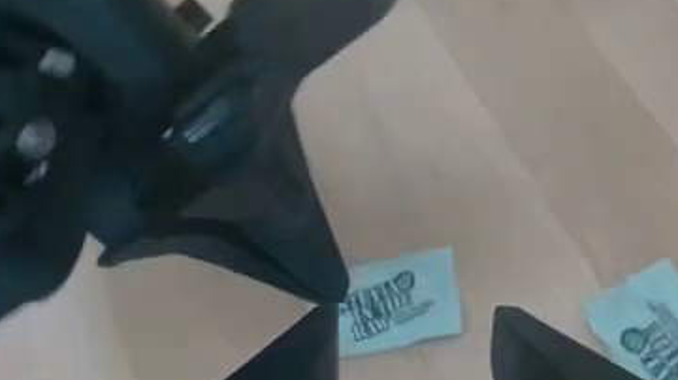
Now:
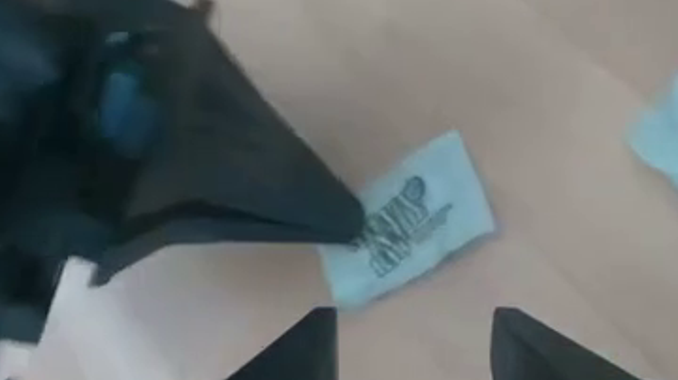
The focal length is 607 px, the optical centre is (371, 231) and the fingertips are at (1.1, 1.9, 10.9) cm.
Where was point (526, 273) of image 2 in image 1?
[479, 376]
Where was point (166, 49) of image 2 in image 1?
[266, 94]
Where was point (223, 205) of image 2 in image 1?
[248, 237]
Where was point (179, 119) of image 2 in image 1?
[251, 156]
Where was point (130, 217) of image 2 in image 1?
[179, 216]
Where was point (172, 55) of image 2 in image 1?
[269, 100]
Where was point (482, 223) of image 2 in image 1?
[453, 325]
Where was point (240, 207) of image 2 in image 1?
[260, 245]
